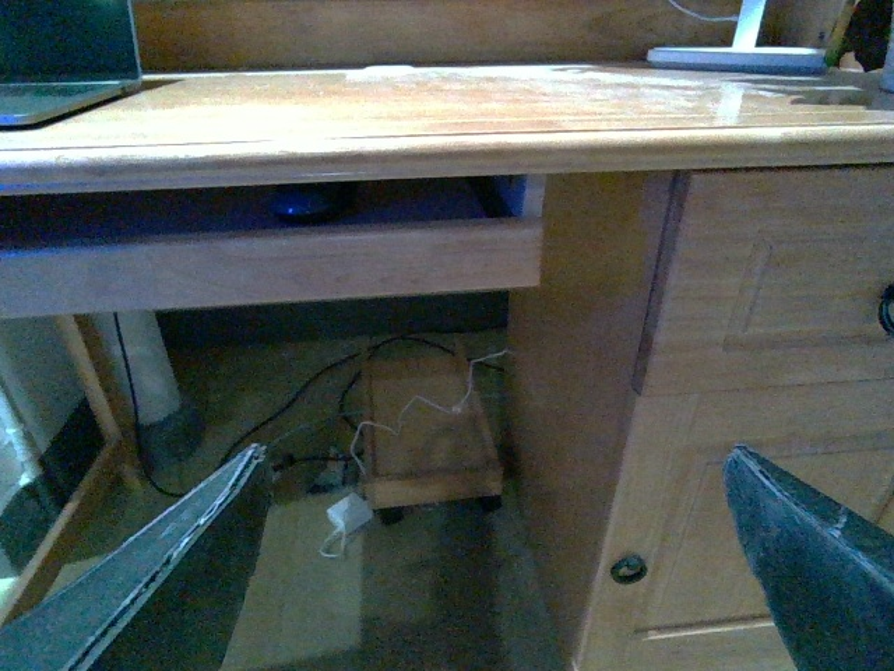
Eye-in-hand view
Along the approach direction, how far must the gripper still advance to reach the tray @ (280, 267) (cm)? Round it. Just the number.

26

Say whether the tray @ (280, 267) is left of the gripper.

Yes

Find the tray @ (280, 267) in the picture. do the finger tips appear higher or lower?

Lower

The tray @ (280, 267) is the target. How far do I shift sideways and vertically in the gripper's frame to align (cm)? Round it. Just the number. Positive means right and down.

-12, 7

